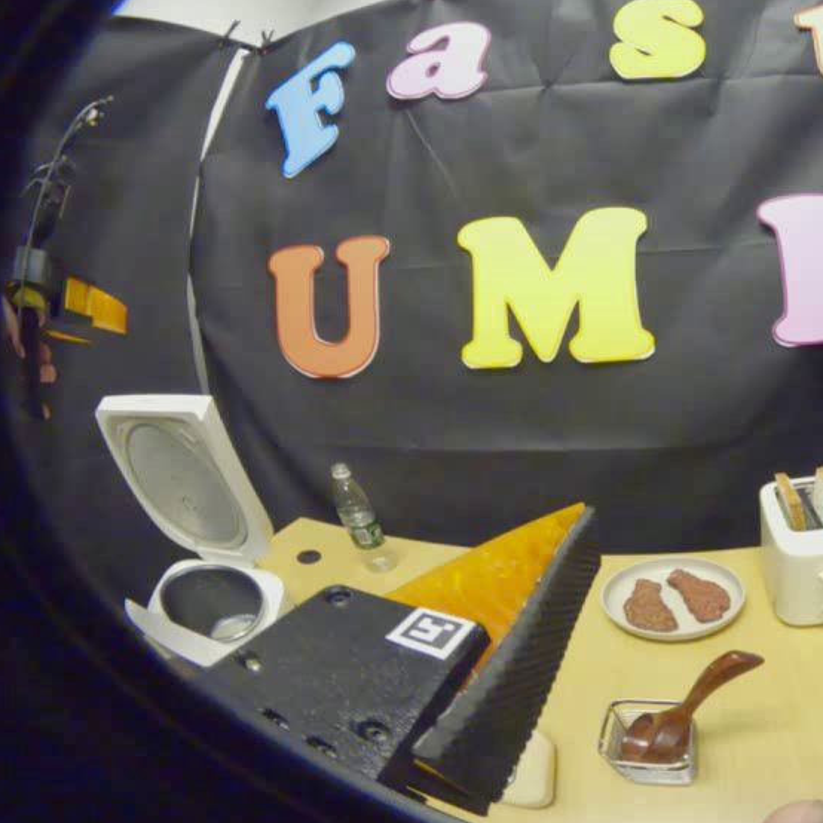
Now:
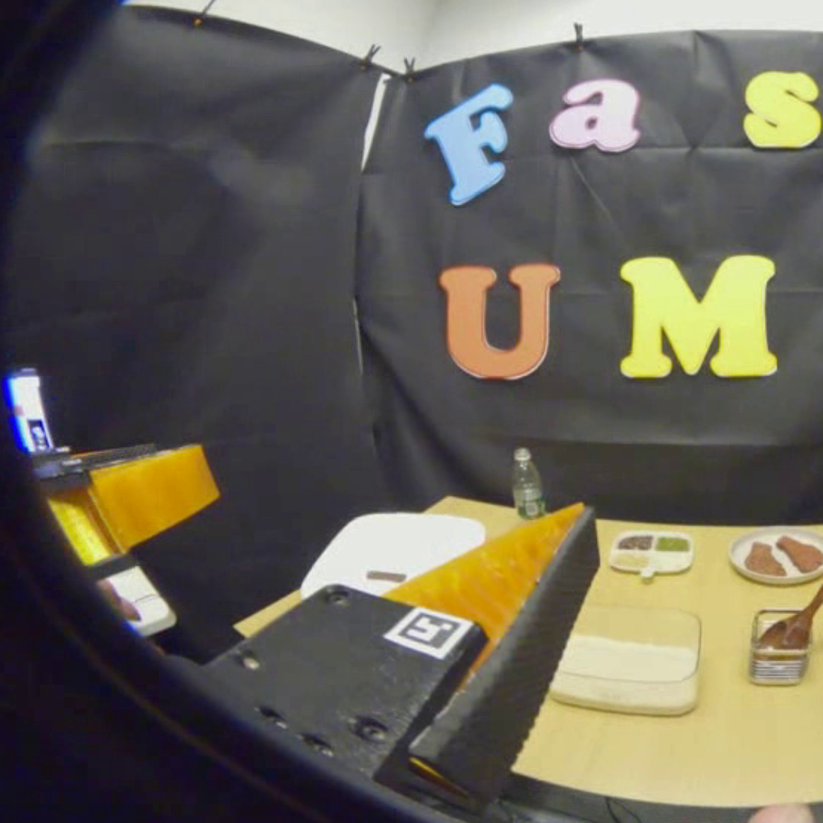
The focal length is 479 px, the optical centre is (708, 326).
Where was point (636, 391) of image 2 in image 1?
[484, 386]
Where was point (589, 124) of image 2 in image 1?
[430, 71]
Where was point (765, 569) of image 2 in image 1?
[650, 620]
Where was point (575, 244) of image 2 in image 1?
[409, 209]
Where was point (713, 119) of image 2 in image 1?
[574, 53]
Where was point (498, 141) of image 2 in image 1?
[334, 102]
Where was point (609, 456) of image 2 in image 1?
[461, 468]
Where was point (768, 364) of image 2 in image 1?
[643, 344]
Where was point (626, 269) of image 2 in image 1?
[464, 234]
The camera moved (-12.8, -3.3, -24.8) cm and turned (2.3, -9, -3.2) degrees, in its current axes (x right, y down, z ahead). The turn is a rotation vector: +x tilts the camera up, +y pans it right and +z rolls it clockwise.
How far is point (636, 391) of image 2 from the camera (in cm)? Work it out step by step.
Match in image 1: (484, 386)
Lens distortion: too large to triangulate
Estimated depth ≈ 110.3 cm
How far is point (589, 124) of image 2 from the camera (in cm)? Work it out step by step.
Match in image 1: (430, 71)
Lens distortion: too large to triangulate
Estimated depth ≈ 114.5 cm
